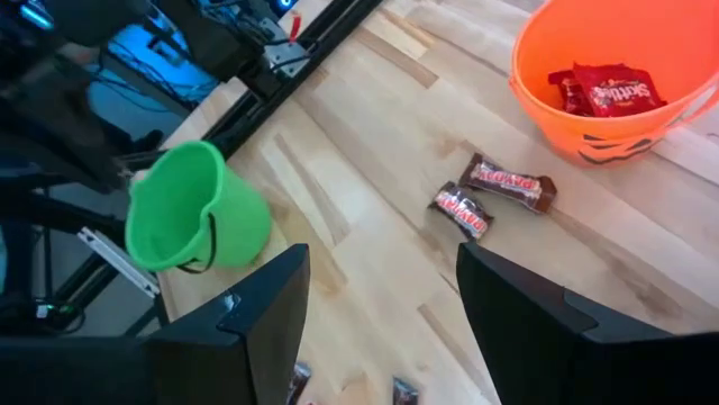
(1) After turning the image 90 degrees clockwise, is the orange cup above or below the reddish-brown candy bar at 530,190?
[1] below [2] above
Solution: [1]
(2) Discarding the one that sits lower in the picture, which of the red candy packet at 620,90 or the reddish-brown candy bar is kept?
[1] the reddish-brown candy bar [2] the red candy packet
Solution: [2]
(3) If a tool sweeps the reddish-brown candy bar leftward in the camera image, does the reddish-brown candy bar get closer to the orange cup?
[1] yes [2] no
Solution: [2]
